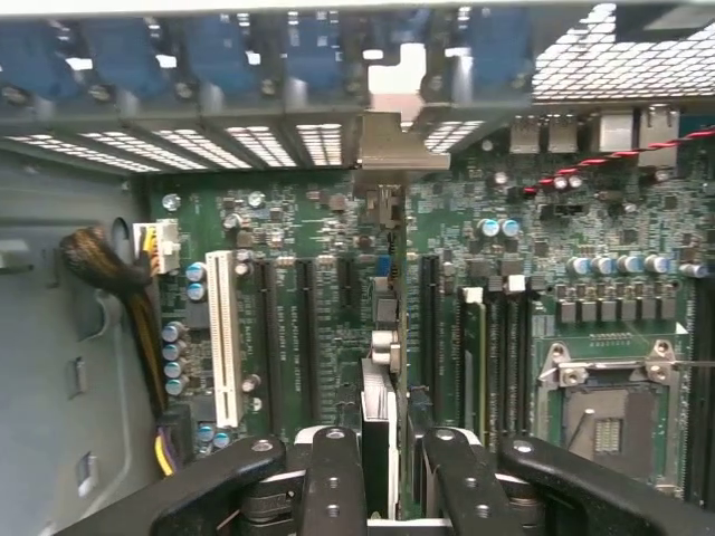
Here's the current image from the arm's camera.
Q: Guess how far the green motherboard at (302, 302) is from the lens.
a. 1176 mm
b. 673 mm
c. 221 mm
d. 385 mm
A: c
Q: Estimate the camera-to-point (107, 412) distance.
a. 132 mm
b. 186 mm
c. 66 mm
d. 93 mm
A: b
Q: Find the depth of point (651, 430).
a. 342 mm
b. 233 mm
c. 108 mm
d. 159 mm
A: b
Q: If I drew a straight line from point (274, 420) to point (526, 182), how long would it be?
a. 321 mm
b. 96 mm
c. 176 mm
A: c
